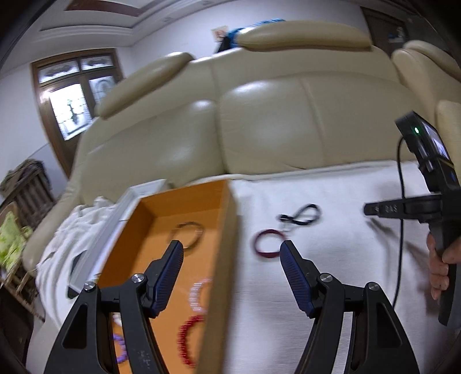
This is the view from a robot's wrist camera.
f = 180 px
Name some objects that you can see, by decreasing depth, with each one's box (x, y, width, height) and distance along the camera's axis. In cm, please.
- beige leather sofa: [23, 21, 410, 248]; 34.8 cm
- orange box: [98, 181, 139, 193]; 31.8 cm
- brown bracelet: [169, 221, 36, 29]; 28.8 cm
- black cord bracelet: [278, 204, 43, 22]; 26.5 cm
- dark red bangle: [253, 229, 34, 29]; 21.6 cm
- white blanket: [225, 161, 230, 213]; 14.3 cm

